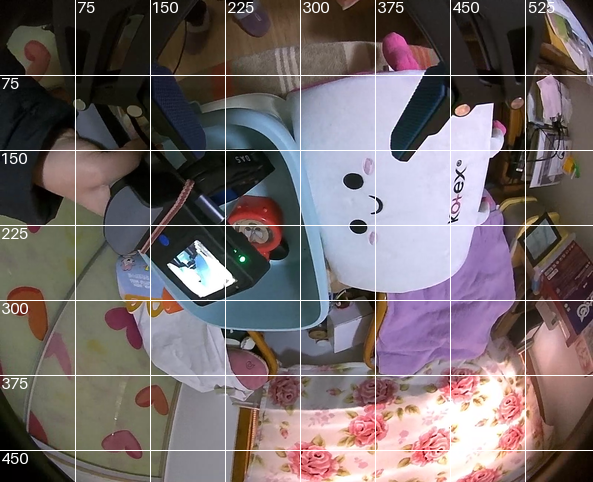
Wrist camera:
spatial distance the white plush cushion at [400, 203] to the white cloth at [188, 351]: 85.6 cm.
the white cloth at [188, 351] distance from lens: 69.0 cm.
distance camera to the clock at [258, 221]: 36.6 cm.
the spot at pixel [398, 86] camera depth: 18.4 cm.
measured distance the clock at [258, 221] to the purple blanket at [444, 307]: 70.3 cm.
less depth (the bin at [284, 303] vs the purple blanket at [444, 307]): The bin.
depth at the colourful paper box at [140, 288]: 34.9 cm.
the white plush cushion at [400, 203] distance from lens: 29.6 cm.
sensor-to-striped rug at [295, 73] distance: 26.7 cm.
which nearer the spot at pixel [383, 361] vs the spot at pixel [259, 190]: The spot at pixel [259, 190].
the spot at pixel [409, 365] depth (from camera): 68.4 cm.
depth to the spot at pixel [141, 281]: 34.2 cm.
